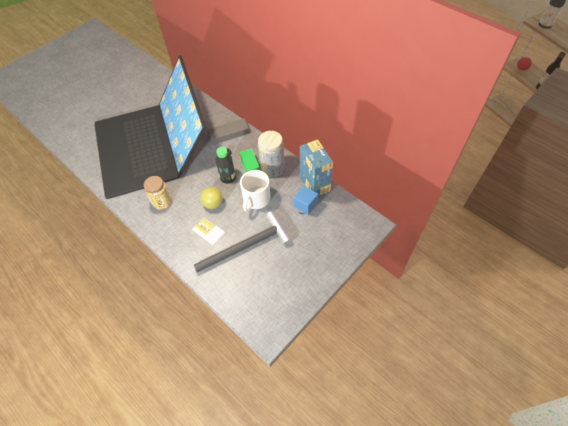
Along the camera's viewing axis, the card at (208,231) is 4.1 ft out.
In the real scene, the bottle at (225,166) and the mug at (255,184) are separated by 0.4 ft, point to point.
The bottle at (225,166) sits 4.2 ft from the camera.
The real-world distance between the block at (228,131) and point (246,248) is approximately 1.5 ft.
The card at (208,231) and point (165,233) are 0.4 ft apart.
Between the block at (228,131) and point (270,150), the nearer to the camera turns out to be point (270,150).
